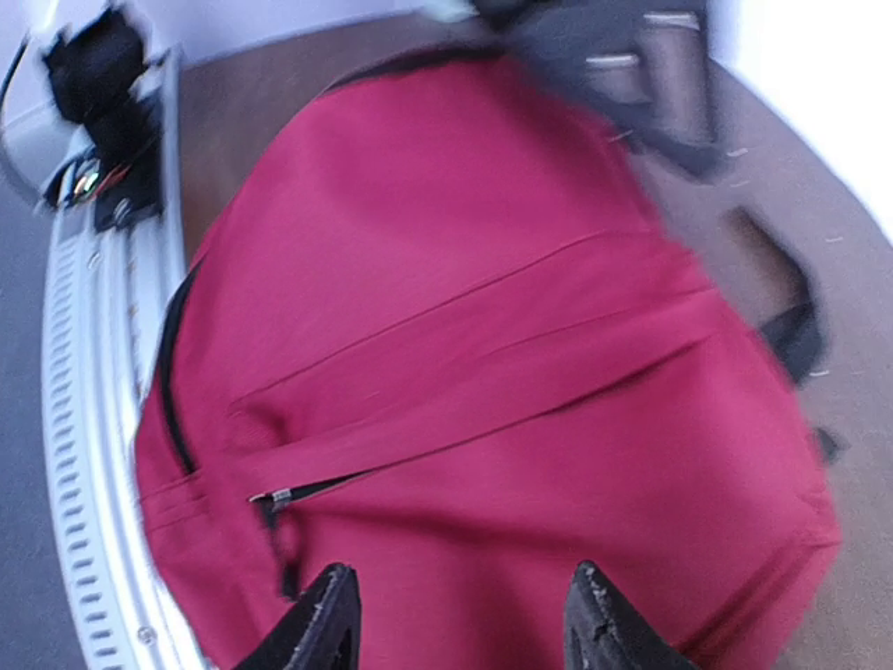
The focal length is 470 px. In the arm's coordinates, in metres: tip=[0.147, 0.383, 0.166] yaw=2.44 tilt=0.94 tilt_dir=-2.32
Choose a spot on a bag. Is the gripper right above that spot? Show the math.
Bag: at (420, 265)
Going straight down, the gripper lands at: (449, 584)
Offset right in the picture: about -0.012 m
Offset up in the picture: about 0.135 m
Picture right, in the arm's axes = (cos(yaw), sin(yaw)) = (cos(2.44), sin(2.44)) = (-0.764, 0.645)
Picture up, in the arm's axes = (-sin(yaw), cos(yaw)) = (-0.645, -0.764)
Move = offset right * picture right + offset up * picture up = -0.012 * (-0.764, 0.645) + 0.135 * (-0.645, -0.764) = (-0.078, -0.111) m
Goal = tip + move = (0.147, 0.383) + (-0.078, -0.111) = (0.069, 0.272) m
Length of the move = sqrt((-0.078)^2 + (-0.111)^2) = 0.136 m
Lined up (within 0.02 m)? 0.136 >= 0.02, so no
